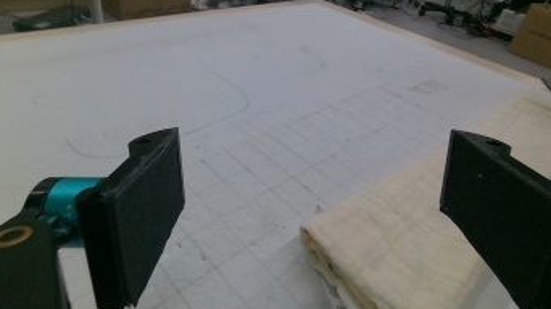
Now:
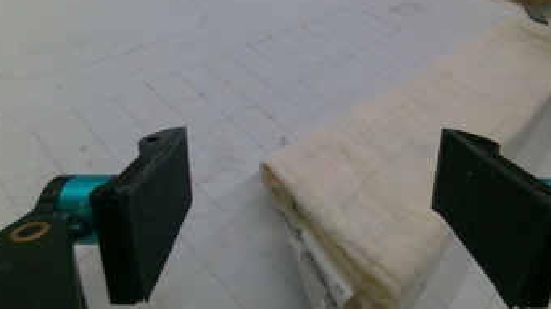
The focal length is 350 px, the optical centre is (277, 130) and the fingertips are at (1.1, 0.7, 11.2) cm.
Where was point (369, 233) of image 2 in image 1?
[397, 289]
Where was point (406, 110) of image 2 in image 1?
[426, 180]
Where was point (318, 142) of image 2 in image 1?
[348, 209]
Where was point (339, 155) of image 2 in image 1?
[367, 221]
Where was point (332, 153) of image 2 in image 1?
[361, 219]
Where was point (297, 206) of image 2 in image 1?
[332, 266]
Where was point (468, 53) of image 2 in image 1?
[483, 127]
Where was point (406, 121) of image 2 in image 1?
[427, 190]
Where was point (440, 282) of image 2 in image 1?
out of view
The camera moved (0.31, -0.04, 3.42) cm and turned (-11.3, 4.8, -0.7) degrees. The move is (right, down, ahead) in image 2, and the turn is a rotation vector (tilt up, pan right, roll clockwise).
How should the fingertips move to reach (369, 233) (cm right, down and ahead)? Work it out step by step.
In image 1: (397, 289)
Lens distortion: small
Corrected for the turn = (397, 289) rotated by (11.3, -4.8, 0.7) degrees = (357, 210)
Disparity in y = 210 − 233 = -23 px
Pixels from centre = 210 − 130 = 80 px
Depth = (focal length × move down − pixels from centre × move ahead) ÷ disparity = (350 × (-0.04) − 80 × 3.42) ÷ (-23) = (-14 − 273.6) ÷ (-23) = -287.6 ÷ (-23) = 12.5 cm
Right of the camera = (x − centre x) × depth ÷ focal length = (369 − 277) × 12.5 ÷ 350 = 3.3 cm
Down from the camera = (y − centre y) × depth ÷ focal length = (233 − 130) × 12.5 ÷ 350 = 3.7 cm
From the fingertips = (right, down, depth) − fingertips = (3.3, 3.7, 12.5) − (1.1, 0.7, 11.2) = (2.2, 3.0, 1.3) cm
Between the fingers? no
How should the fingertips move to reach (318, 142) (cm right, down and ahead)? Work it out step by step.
In image 1: (348, 209)
Lens distortion: small
Corrected for the turn = (348, 209) rotated by (11.3, -4.8, 0.7) degrees = (316, 139)
Disparity in y = 139 − 142 = -3 px, too small to triangulate
Depth ≈ 16.5 cm
Right of the camera = (x − centre x) × depth ÷ focal length = (318 − 277) × 16.5 ÷ 350 = 1.9 cm
Down from the camera = (y − centre y) × depth ÷ focal length = (142 − 130) × 16.5 ÷ 350 = 0.6 cm
From the fingertips = (right, down, depth) − fingertips = (1.9, 0.6, 16.5) − (1.1, 0.7, 11.2) = (0.8, -0.1, 5.3) cm
Between the fingers? no
